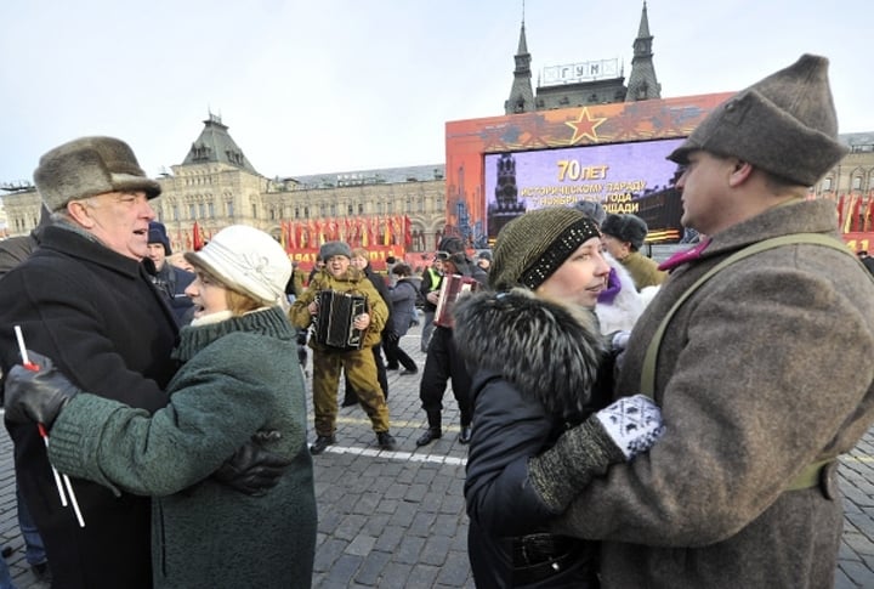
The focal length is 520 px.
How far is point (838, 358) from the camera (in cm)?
75.2
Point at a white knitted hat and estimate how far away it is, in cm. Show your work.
Position in the image: (247, 262)
Opposite edges: (188, 251), (288, 279)
Apparent size = sqrt((288 - 188)^2 + (279 - 251)^2) = 104 px
Real size ≈ 25.9 cm
Distance = focal length * real size / apparent size = 520 * 25.9 / 104 = 129.5 cm
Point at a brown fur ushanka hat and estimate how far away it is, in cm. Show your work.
Position in the image: (90, 171)
Opposite edges: (34, 176), (141, 168)
Apparent size = sqrt((141 - 34)^2 + (176 - 168)^2) = 107 px
Real size ≈ 26.9 cm
Distance = focal length * real size / apparent size = 520 * 26.9 / 107 = 130.7 cm
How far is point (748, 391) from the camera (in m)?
0.754
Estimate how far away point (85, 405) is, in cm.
102.3
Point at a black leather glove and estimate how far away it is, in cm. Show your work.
Position in the image: (253, 466)
Opposite edges: (222, 483), (279, 436)
Apparent size = sqrt((279 - 222)^2 + (483 - 436)^2) = 74 px
Real size ≈ 17.0 cm
Distance = focal length * real size / apparent size = 520 * 17.0 / 74 = 119.5 cm
